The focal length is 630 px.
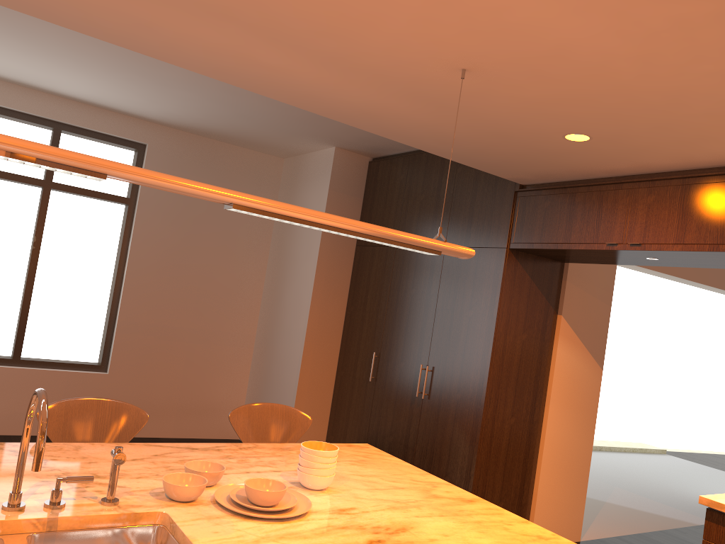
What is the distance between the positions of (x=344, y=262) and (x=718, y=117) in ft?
12.3

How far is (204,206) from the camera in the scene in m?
6.29

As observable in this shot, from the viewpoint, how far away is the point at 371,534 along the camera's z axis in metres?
1.88

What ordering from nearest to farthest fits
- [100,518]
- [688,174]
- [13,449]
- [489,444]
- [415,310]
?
[100,518] < [13,449] < [688,174] < [489,444] < [415,310]

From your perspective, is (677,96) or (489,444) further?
(489,444)

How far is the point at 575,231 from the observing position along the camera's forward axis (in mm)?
3976

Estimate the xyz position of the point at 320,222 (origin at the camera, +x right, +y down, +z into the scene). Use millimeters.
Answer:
(-145, -169, 2157)

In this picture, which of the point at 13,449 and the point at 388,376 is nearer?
the point at 13,449

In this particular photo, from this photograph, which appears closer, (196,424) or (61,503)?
(61,503)

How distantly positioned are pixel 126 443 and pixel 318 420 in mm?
3540

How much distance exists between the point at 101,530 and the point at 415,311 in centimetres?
362

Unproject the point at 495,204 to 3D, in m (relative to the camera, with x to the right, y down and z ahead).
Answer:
(0.97, -0.49, 4.57)

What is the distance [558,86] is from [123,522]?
2.22 meters

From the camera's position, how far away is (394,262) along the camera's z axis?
5.47 metres

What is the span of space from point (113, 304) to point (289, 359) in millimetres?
1743

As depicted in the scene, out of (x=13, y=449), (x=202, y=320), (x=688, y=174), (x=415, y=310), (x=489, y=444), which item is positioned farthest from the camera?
(x=202, y=320)

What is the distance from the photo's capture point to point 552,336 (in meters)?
4.73

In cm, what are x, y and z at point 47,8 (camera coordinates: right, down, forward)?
(-129, -108, 257)

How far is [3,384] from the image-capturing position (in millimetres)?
5416

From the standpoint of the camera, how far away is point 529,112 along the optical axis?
9.60ft

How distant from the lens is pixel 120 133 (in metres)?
5.85

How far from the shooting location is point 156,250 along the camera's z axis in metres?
6.06

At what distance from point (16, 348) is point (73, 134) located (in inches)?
78.3
